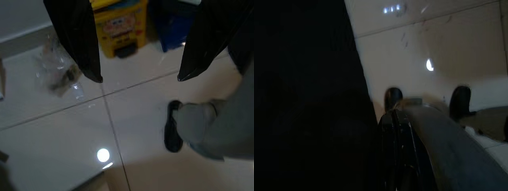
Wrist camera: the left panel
> Need to know how much deeper the spot at (137, 162) is than the spot at (133, 20).
Options: 13.6 centimetres | 2.8 centimetres | 4.7 centimetres | 8.0 centimetres
8.0 centimetres
> farther from camera: the spot at (108, 22) or the spot at (169, 140)?
Options: the spot at (169, 140) | the spot at (108, 22)
the spot at (169, 140)
> Camera distance of the yellow container near (119, 24)?
Options: 30.6 centimetres | 52.9 centimetres
52.9 centimetres
> Any idea how far the yellow container near (119, 24) is from the spot at (169, 140)?
Options: 104.2 centimetres | 157.7 centimetres | 68.8 centimetres | 45.5 centimetres
45.5 centimetres
> Depth estimate for the spot at (89, 141), please.
Options: 14.9 centimetres | 39.1 centimetres | 63.2 centimetres | 24.2 centimetres
63.2 centimetres
> Estimate how far from the lens the spot at (113, 140) is.
Options: 63.4 centimetres | 138.7 centimetres
63.4 centimetres
> Give the depth of the spot at (98, 14) relative to the camera.
Options: 46.5 centimetres | 27.5 centimetres | 78.6 centimetres
46.5 centimetres
